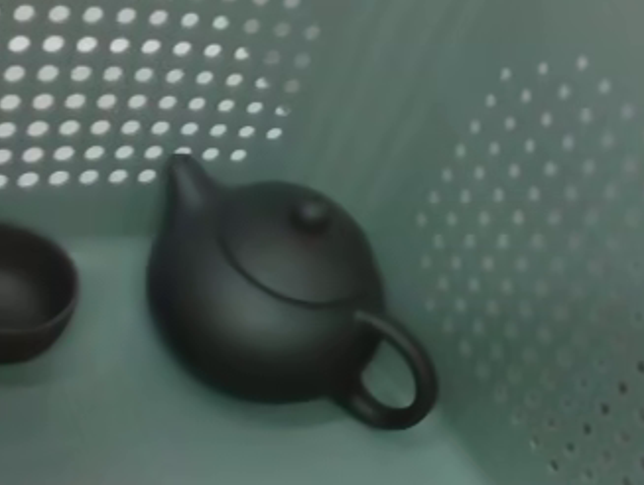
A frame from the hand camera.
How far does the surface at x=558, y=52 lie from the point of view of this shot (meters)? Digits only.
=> 0.351
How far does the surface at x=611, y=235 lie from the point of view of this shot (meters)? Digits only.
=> 0.340
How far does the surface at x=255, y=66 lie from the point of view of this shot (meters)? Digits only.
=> 0.385
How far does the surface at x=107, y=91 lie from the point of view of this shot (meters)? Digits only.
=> 0.369
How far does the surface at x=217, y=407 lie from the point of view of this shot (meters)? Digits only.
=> 0.383
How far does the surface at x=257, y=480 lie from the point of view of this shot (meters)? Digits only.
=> 0.369
